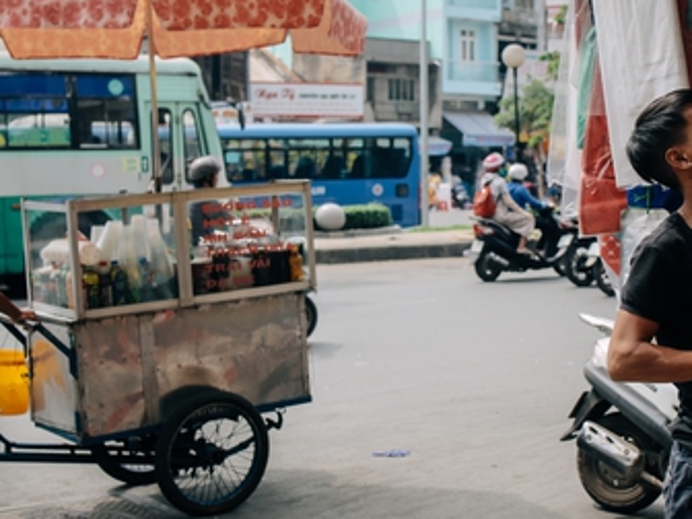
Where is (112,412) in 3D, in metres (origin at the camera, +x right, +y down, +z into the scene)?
(-0.97, 0.64, 5.08)

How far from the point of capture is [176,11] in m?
5.16

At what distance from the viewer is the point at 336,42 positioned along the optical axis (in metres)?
6.16

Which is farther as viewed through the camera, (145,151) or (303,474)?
(145,151)

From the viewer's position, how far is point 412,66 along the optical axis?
143 feet

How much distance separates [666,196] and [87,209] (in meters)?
2.56

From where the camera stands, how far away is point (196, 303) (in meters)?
5.24

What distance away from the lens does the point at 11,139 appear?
46.8 feet

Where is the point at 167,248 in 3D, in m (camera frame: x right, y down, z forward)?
(-0.77, -0.05, 5.27)

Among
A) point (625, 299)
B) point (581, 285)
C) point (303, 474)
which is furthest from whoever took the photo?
point (581, 285)

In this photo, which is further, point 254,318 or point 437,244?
point 437,244

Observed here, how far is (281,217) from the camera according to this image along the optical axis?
5653 millimetres

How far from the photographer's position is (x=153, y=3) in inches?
201

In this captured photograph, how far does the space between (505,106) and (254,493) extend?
126 feet

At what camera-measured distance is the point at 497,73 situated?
47.3 meters

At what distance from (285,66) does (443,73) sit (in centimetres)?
721

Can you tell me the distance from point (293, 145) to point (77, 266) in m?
20.9

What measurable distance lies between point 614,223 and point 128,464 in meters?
2.76

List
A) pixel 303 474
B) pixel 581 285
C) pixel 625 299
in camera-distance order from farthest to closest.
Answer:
1. pixel 581 285
2. pixel 303 474
3. pixel 625 299

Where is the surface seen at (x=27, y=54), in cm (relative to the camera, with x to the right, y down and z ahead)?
(-185, -119, 710)

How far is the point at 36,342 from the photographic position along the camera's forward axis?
17.3 ft

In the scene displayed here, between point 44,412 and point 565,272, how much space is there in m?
9.41

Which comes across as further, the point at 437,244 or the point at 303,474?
the point at 437,244
